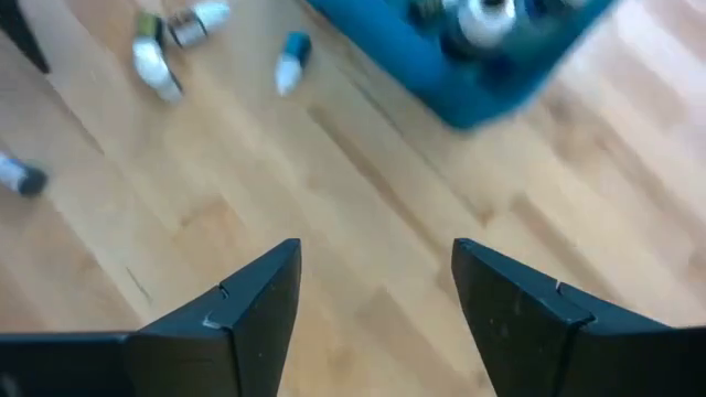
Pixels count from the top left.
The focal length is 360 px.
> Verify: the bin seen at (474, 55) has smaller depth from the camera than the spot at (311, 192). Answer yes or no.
yes
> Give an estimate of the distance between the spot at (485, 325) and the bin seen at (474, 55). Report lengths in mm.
Just about 183 mm.
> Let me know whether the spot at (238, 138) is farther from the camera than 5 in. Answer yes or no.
yes
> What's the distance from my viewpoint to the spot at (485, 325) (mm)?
I'd say 87 mm.
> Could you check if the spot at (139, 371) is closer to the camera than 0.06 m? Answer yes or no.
yes
